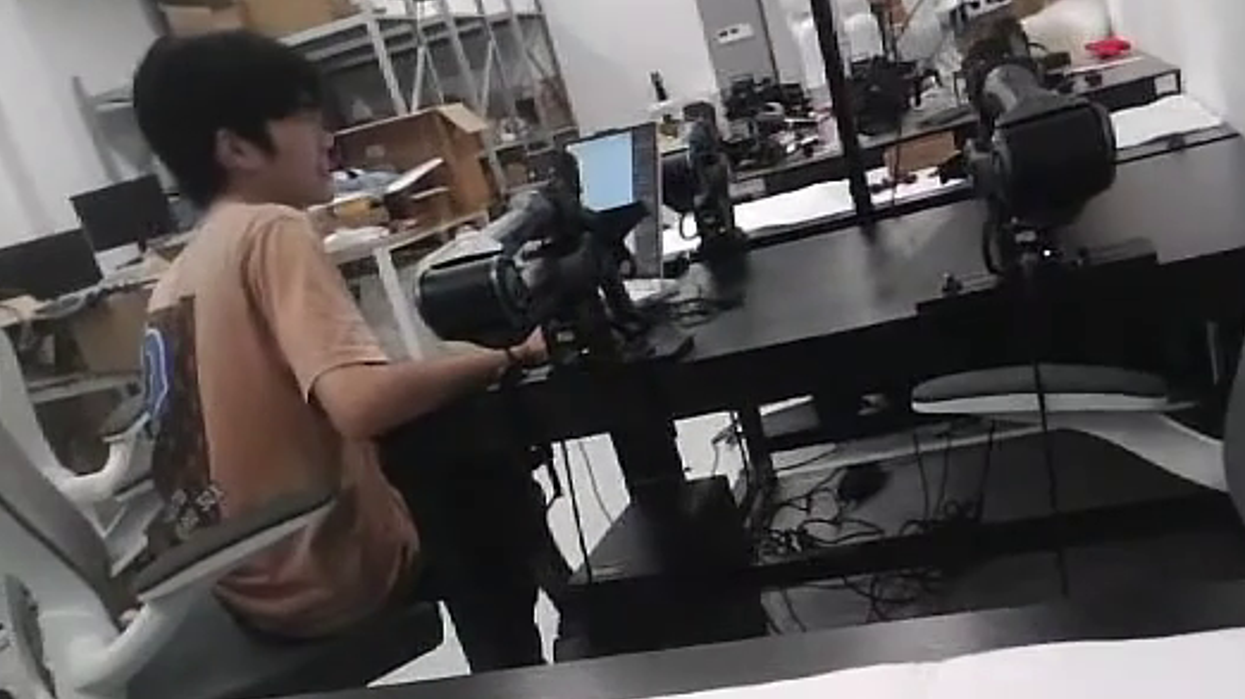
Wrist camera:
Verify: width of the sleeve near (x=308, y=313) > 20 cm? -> No.
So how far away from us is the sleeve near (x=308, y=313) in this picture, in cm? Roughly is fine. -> 154 cm from the camera.
